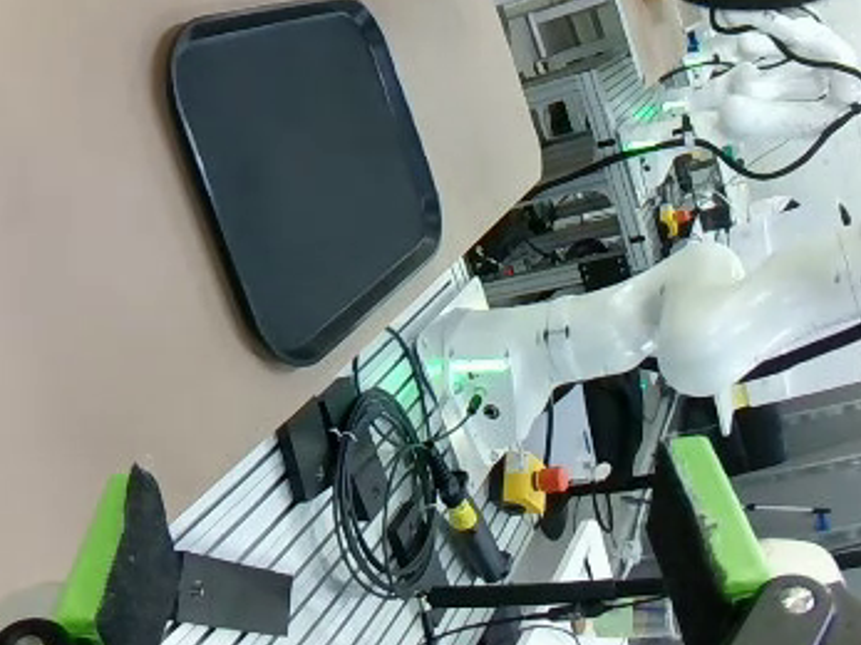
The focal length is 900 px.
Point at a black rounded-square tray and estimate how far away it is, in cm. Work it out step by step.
Location: (296, 127)
Endpoints: (256, 11), (361, 315)
Apparent size = √((361 - 256)² + (315 - 11)²) = 322 px
Real size ≈ 26.4 cm
Depth = focal length · real size / apparent size = 900 · 26.4 / 322 = 73.8 cm
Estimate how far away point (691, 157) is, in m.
2.65
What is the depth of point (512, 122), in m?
1.19
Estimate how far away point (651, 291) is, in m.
1.05
